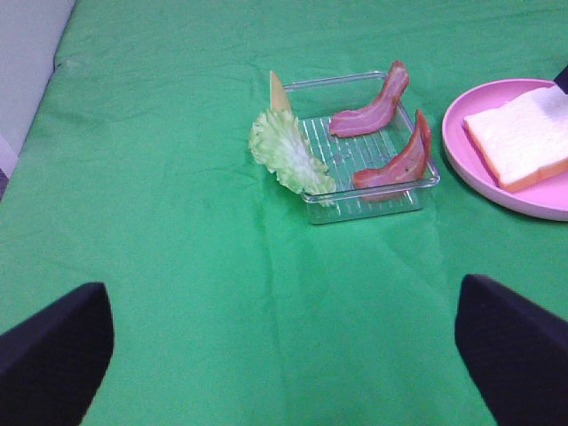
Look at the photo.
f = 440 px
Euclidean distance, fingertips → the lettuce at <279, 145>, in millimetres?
roughly 327 millimetres
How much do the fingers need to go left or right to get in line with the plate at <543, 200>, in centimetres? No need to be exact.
right: 27 centimetres
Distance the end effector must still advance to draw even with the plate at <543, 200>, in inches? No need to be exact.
roughly 12 inches
